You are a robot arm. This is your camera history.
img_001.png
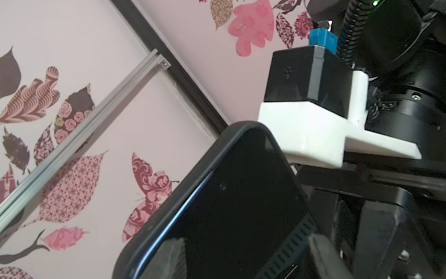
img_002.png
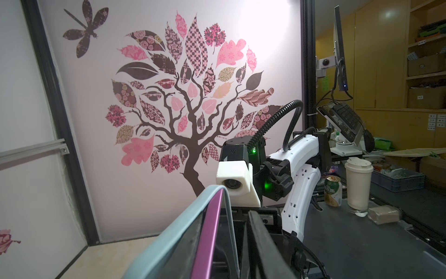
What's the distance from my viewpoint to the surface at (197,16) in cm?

Approx. 61.1 centimeters.

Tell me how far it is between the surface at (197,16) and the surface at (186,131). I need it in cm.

Approx. 42.7 centimeters.

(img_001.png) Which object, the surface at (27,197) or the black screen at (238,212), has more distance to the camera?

The surface at (27,197).

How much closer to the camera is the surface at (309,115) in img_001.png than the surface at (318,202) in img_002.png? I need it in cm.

58.8 centimeters.

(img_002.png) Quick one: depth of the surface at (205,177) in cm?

Approx. 70.8 centimeters.

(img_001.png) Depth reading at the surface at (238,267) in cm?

Approx. 12.9 centimeters.

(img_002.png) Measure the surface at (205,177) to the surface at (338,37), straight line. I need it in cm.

Approx. 66.6 centimeters.

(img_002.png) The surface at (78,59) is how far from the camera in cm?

Approx. 61.7 centimeters.

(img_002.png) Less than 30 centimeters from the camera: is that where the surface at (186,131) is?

No.

